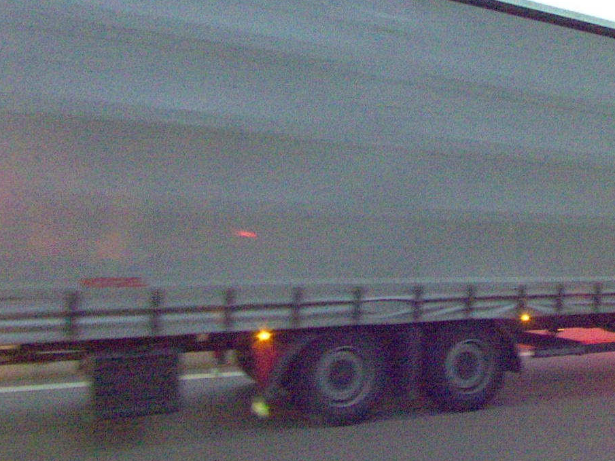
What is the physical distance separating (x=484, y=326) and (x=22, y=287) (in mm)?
4266

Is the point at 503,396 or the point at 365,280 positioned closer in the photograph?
the point at 365,280

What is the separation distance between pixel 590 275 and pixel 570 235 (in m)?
0.51

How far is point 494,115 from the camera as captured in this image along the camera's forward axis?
6414 mm

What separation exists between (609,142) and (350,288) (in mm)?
3347

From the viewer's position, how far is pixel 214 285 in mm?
5503

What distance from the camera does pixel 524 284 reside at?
6469mm

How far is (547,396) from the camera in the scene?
6.89 metres

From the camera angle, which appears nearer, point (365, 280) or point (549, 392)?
point (365, 280)

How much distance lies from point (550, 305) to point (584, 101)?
7.01 feet

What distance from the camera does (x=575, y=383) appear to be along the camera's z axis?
7.80 m

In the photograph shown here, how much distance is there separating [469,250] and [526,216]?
0.74 m

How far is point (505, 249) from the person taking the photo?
21.1 feet

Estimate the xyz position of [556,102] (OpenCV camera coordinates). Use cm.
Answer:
(254, -128, 657)

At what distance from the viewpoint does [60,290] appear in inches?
204

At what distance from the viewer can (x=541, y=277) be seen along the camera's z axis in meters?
6.50

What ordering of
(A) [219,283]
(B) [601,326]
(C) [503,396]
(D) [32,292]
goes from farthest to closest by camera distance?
(B) [601,326] → (C) [503,396] → (A) [219,283] → (D) [32,292]

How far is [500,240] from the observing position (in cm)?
639

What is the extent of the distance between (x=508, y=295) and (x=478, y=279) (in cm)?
41

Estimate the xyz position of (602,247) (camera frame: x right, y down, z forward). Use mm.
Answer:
(3198, 168, 6834)

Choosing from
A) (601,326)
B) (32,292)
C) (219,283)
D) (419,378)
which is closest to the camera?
(32,292)

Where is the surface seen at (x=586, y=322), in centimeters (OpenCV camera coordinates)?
(311, 99, 704)

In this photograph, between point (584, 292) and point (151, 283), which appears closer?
point (151, 283)
